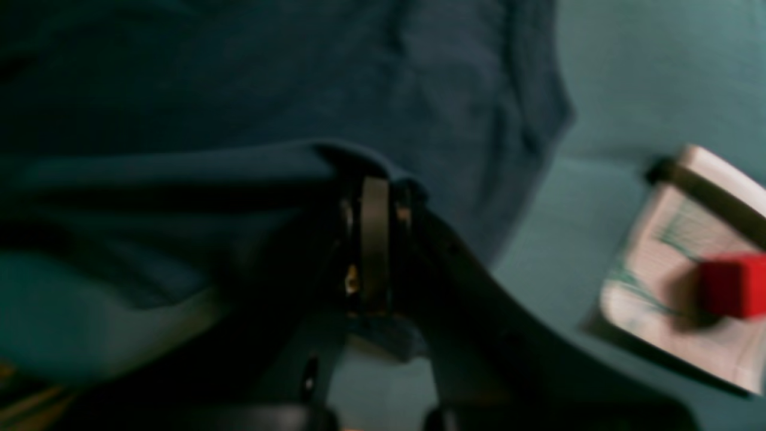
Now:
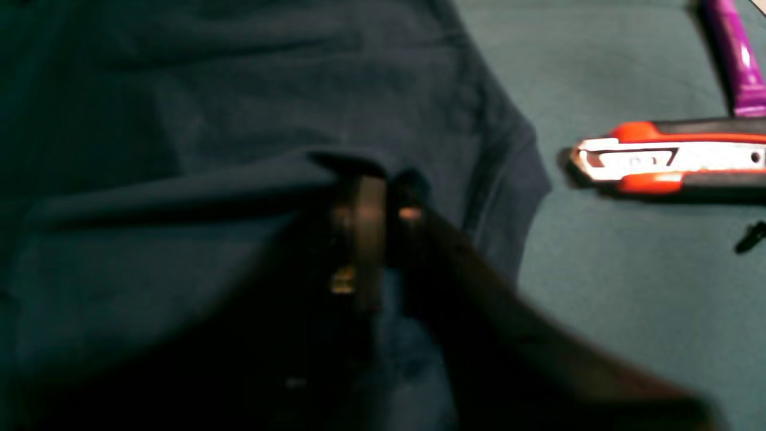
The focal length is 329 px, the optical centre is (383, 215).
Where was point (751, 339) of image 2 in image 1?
[700, 27]
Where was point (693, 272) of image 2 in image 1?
out of view
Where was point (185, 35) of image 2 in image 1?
out of view
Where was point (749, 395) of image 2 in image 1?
[691, 61]
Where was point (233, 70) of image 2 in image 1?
out of view
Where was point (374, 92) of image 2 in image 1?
out of view
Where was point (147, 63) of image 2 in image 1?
out of view
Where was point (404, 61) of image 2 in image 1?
out of view
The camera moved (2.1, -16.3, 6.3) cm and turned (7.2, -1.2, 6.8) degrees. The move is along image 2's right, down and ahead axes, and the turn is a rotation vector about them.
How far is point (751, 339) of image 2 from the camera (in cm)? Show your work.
Match in image 1: (700, 27)
Lens distortion: too large to triangulate
Depth by eye ≈ 13.8 cm
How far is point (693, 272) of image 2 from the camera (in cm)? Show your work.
Match in image 1: out of view, so can't triangulate
Depth by eye ≈ 14.5 cm
